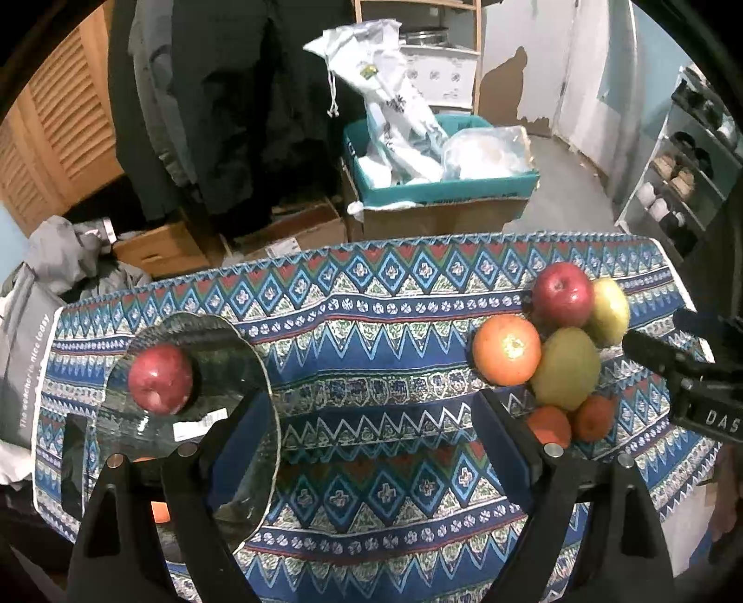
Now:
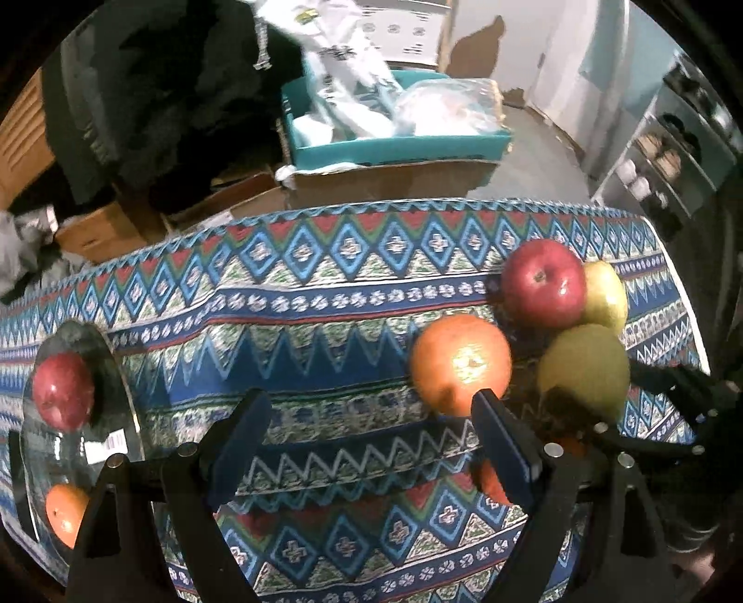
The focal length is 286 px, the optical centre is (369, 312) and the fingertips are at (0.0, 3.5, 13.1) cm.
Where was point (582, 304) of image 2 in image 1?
[591, 309]
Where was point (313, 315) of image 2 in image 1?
[402, 316]
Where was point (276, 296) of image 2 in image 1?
[374, 302]
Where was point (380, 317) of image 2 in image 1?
[448, 320]
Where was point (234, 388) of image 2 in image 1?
[348, 365]
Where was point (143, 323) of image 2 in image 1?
[251, 321]
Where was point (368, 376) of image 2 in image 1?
[442, 360]
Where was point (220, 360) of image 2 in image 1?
[338, 344]
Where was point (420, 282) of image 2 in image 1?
[475, 295]
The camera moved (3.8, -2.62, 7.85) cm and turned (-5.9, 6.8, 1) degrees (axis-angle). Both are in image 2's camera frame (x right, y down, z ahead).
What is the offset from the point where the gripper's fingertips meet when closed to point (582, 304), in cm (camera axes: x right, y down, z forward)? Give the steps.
Same point in image 1: (591, 309)
Lens distortion: too large to triangulate
Estimated depth ≈ 16.5 cm
Right of the camera ≈ 15.5 cm
Down from the camera ≈ -0.6 cm
From the fingertips = (right, down, depth) - fingertips = (15.5, -0.6, 16.5) - (0.0, 3.5, 13.1) = (15.5, -4.1, 3.4) cm
Between the fingers? no
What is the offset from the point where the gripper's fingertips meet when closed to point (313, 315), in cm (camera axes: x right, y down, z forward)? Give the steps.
Same point in image 1: (402, 316)
Lens distortion: small
With the camera's turn undone = (402, 316) rotated by (5.9, -6.8, -1) degrees = (368, 286)
Disparity in x = 368 - 313 = 55 px
Pixels from centre = 368 - 369 = -1 px
Depth = (focal length · move right - pixels from centre · move ahead) / disparity = (286 · 3.8 - (-1) · 7.85) / 55 = (1086.8 - (-7.85)) / 55 = 1094.65 / 55 = 19.9 cm
Right of the camera = (x - centre x) · depth / focal length = (313 - 369) · 19.9 / 286 = -3.9 cm
Down from the camera = (y - centre y) · depth / focal length = (315 - 312) · 19.9 / 286 = 0.2 cm
From the fingertips = (right, down, depth) - fingertips = (-3.9, 0.2, 19.9) - (0.0, 3.5, 13.1) = (-3.9, -3.3, 6.8) cm
Between the fingers? no
